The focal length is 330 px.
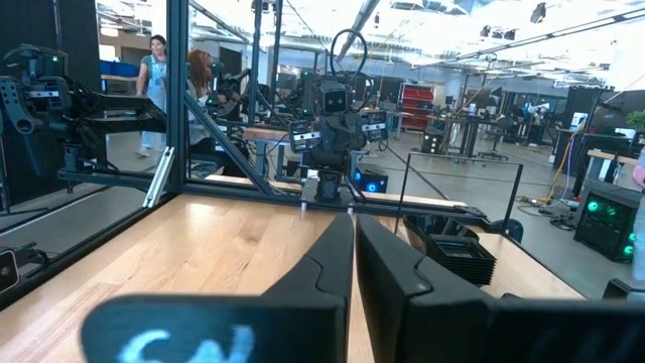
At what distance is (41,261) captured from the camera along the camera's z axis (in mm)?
375

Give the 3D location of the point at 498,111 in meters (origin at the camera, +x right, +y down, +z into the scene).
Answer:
(2.122, -0.833, 3.869)

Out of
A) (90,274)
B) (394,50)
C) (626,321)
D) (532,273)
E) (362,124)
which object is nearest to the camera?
(626,321)

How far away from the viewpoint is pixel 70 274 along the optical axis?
1.164 feet

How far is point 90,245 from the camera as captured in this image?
1.356 ft

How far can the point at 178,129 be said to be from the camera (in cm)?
63.5

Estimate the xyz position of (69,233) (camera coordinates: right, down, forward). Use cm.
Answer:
(-33.2, 6.9, 42.8)

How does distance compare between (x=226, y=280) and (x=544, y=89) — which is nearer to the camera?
(x=226, y=280)

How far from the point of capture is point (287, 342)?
0.04 m

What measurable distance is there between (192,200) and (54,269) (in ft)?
0.80

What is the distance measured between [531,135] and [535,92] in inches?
20.68

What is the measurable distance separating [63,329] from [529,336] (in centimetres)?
37.2

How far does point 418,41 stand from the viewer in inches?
141.85

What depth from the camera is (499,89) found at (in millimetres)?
3786

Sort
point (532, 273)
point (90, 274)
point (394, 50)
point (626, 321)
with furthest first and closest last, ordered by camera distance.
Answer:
point (394, 50), point (532, 273), point (90, 274), point (626, 321)

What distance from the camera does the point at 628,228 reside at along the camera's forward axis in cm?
236.1

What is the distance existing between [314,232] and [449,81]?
384.3 centimetres

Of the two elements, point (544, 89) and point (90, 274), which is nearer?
point (90, 274)

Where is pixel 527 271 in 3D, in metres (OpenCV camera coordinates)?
(0.301, 0.131, 0.470)

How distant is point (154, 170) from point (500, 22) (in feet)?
13.48

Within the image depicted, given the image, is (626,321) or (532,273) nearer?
(626,321)

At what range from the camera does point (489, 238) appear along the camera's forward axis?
0.57m

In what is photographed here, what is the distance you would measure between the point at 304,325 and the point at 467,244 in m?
0.47
